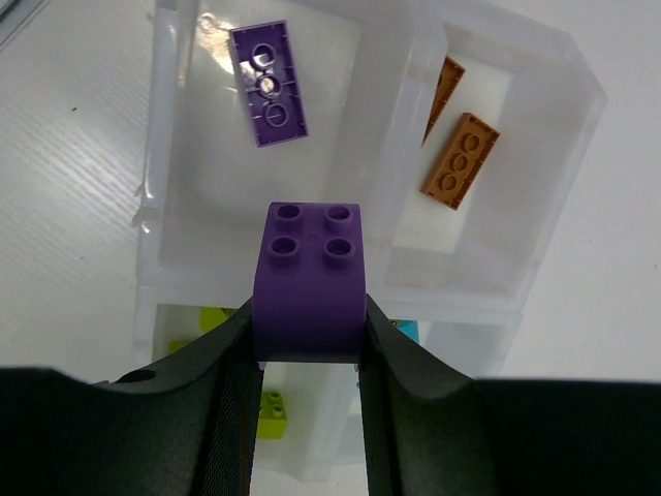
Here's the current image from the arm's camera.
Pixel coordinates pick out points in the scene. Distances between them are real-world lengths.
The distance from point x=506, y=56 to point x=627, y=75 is 12.8 cm.
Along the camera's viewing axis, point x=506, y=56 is 26.9 cm out.
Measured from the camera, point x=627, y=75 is 31.9 cm away.
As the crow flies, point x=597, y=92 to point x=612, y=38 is 11.2 cm.
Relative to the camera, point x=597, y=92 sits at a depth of 23.5 cm.
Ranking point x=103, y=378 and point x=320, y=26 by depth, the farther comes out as point x=103, y=378.
